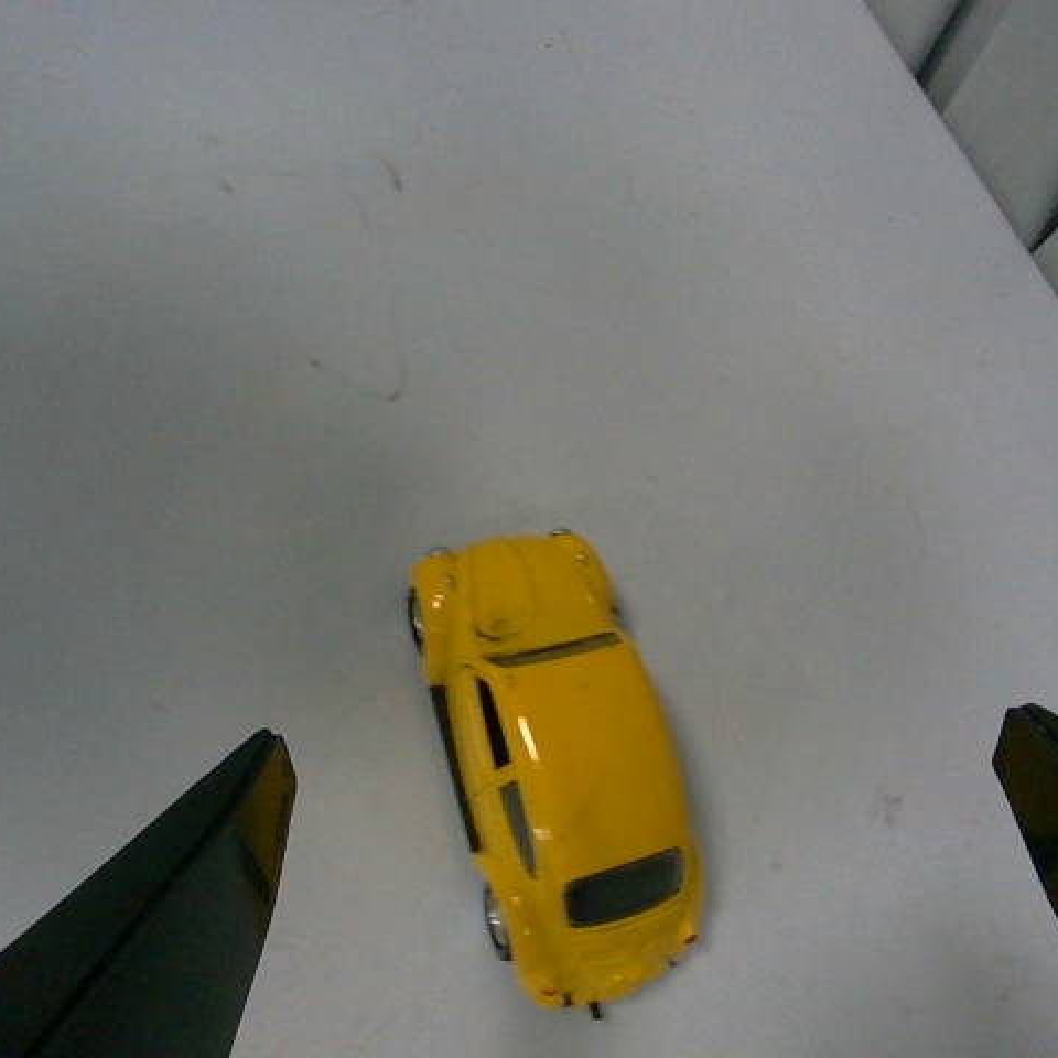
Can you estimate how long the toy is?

102 mm

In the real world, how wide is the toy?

49 mm

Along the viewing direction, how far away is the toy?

174 mm

